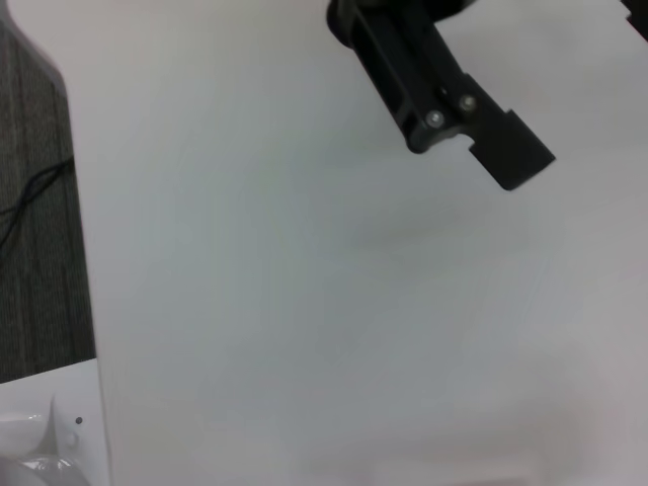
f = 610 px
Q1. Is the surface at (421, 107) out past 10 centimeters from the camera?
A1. Yes.

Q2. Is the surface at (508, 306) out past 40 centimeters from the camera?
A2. No.

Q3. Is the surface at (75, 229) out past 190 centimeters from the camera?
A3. No.

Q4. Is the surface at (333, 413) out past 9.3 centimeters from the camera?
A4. Yes.

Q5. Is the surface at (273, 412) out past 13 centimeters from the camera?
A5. Yes.

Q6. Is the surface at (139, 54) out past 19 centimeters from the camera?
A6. Yes.

